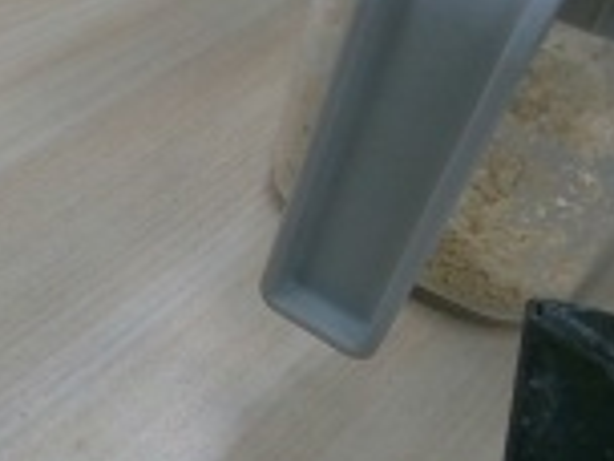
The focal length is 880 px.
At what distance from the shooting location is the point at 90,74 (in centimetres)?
21.1

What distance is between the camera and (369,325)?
140 mm

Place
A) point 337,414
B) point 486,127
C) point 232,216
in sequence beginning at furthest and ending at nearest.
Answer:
1. point 232,216
2. point 337,414
3. point 486,127

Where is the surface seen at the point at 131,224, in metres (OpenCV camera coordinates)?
(-0.037, -0.001, 0.182)

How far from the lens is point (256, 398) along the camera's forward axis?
6.33 inches

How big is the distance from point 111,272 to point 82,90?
0.056m

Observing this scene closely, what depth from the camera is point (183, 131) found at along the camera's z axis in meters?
0.204

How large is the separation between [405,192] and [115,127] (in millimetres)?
95

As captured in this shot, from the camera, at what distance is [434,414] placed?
168 millimetres

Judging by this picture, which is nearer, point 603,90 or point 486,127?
point 486,127

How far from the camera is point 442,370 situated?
175 millimetres

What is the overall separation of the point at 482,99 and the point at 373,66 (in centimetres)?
1.4

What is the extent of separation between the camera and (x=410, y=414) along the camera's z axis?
16.6cm

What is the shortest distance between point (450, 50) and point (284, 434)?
0.246 ft

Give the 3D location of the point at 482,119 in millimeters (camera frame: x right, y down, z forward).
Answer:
(21, -14, 116)

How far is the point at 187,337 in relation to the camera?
16.6cm

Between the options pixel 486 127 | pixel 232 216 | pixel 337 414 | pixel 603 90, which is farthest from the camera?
pixel 232 216

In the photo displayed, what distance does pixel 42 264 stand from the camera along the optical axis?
0.554 feet

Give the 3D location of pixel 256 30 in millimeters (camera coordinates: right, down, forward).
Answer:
(-14, -53, 237)

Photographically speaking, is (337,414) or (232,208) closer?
(337,414)

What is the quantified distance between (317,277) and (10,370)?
0.058 m

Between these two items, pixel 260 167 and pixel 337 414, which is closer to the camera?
pixel 337 414
